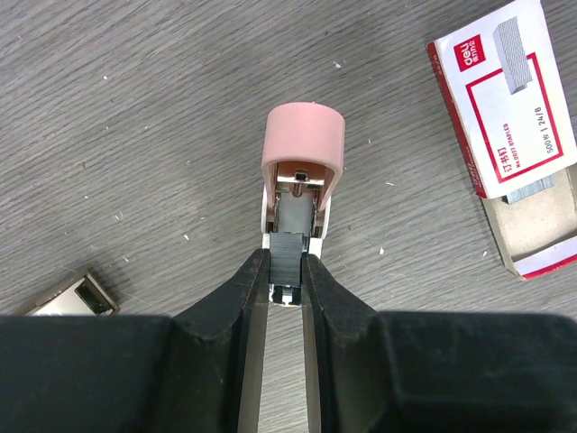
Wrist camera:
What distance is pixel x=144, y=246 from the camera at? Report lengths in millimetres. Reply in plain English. Pixel x=144, y=246 is at a depth of 175 millimetres.
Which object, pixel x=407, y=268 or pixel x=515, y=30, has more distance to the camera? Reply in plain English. As for pixel x=407, y=268 and pixel x=515, y=30, the farther away is pixel x=407, y=268.
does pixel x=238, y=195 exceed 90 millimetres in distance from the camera yep
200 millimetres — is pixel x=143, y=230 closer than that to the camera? yep
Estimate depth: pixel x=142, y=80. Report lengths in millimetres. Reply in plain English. Pixel x=142, y=80 appears at a camera distance of 150 millimetres.
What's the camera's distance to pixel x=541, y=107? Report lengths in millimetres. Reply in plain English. Measured from the camera, pixel x=541, y=107 is 135 millimetres away.
